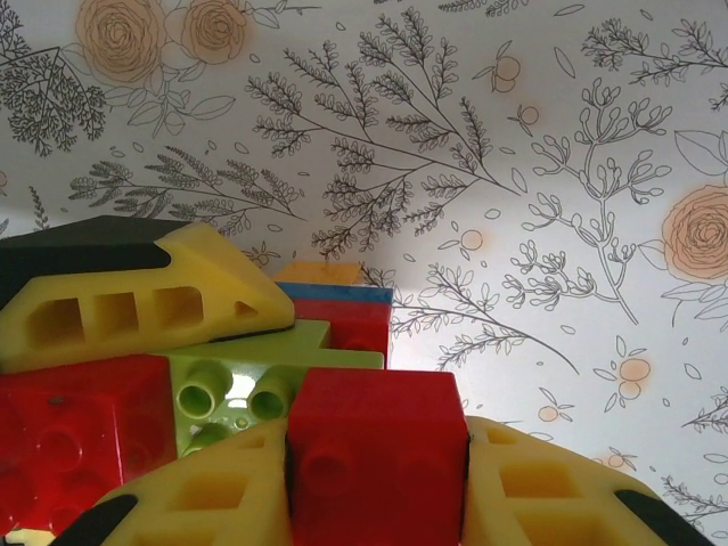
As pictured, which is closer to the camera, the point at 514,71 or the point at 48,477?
the point at 48,477

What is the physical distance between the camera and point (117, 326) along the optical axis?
9.9 cm

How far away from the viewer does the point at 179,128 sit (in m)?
0.194

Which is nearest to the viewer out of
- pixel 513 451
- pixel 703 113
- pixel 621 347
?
pixel 513 451

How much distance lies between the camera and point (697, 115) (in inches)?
6.72

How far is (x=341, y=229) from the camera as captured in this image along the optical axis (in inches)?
7.72

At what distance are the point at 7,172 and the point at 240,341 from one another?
7.10 inches

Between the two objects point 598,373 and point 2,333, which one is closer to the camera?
point 2,333

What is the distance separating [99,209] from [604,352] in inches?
9.41

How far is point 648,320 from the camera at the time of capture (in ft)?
0.625

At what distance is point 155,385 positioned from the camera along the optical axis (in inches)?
3.70

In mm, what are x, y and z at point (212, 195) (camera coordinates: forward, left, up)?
(199, 68, 35)

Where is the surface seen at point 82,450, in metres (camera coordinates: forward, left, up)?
(0.084, 0.054, -0.034)

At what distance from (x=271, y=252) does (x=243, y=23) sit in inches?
3.77

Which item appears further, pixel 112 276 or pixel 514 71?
pixel 514 71

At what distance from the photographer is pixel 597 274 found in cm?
18.8

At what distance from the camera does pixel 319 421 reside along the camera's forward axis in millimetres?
78

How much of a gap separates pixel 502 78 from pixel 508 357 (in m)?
0.119

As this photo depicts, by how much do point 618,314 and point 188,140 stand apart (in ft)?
0.663

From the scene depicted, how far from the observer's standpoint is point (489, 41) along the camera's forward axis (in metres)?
0.173

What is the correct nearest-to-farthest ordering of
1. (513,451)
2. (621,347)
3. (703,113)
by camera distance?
1. (513,451)
2. (703,113)
3. (621,347)

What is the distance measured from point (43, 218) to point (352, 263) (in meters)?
0.149

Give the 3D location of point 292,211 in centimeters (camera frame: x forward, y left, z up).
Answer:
(19.7, 3.2, 2.7)
